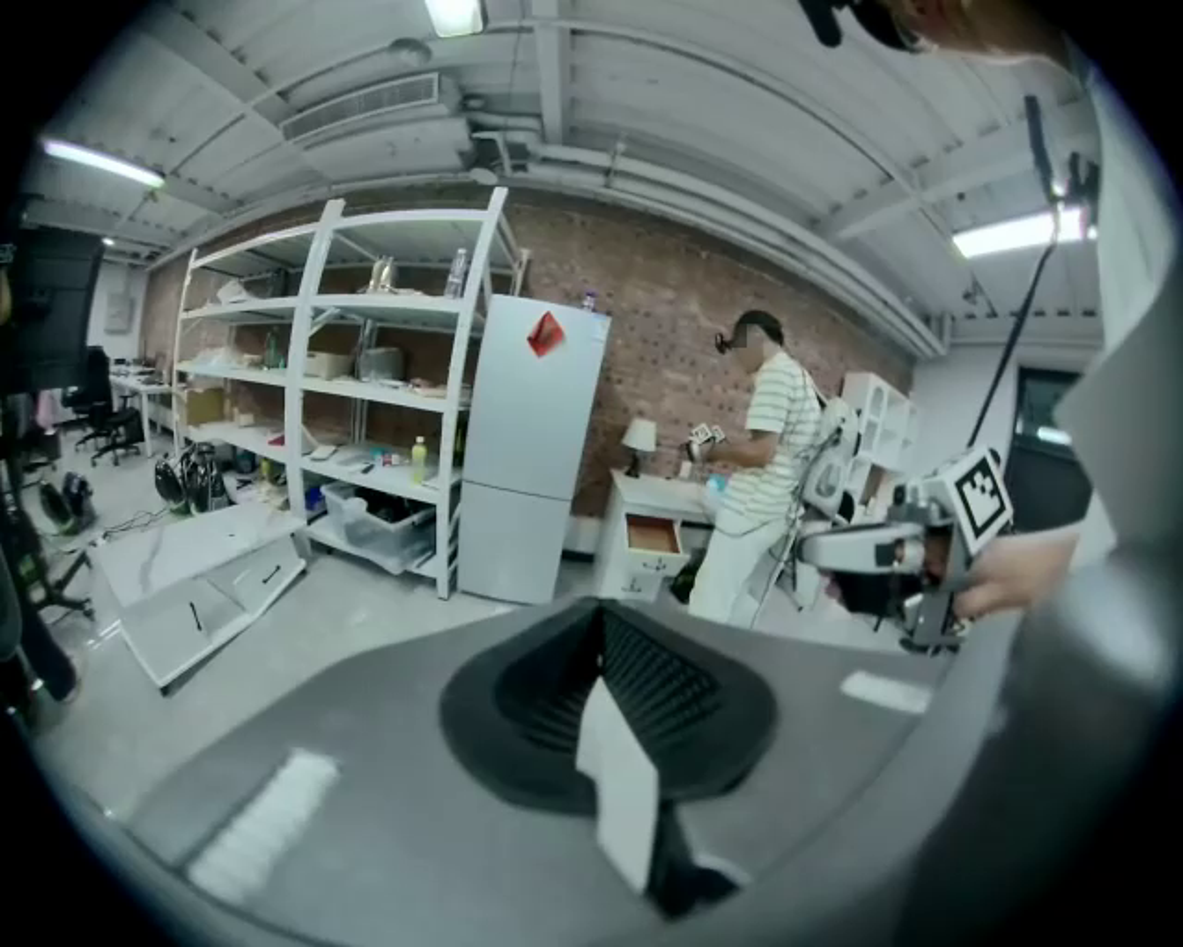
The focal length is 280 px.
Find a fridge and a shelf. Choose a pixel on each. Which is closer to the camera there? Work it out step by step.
Fridge: at (529, 444), depth ≈ 122.7 cm
Shelf: at (352, 368), depth ≈ 151.9 cm
Comparison: 122.7 < 151.9
Closer to the camera: fridge
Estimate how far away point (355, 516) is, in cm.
111.5
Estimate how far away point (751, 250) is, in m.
1.667
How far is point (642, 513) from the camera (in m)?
1.400
